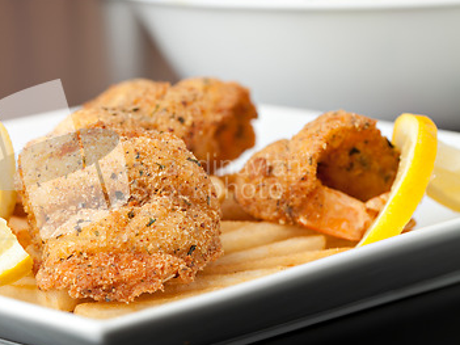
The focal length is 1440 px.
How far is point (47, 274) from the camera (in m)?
0.399
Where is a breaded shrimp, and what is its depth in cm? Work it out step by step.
Position in the image: (117, 213)
Edges: (20, 192), (219, 231)
Size in pixels = √((219 − 20)² + (231 − 192)²) = 203 px
Real size ≈ 5.9 cm
Distance from the camera = focal length × real size ÷ size in pixels = 1440 × 5.9 ÷ 203 = 41.9 cm
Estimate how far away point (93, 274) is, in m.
0.393
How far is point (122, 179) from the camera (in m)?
0.417
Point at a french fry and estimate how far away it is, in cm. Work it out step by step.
Position in the image: (168, 294)
Edges: (76, 312), (281, 268)
Size in pixels = √((281 − 76)² + (312 − 268)²) = 210 px
Real size ≈ 5.8 cm
Distance from the camera = focal length × real size ÷ size in pixels = 1440 × 5.8 ÷ 210 = 39.8 cm
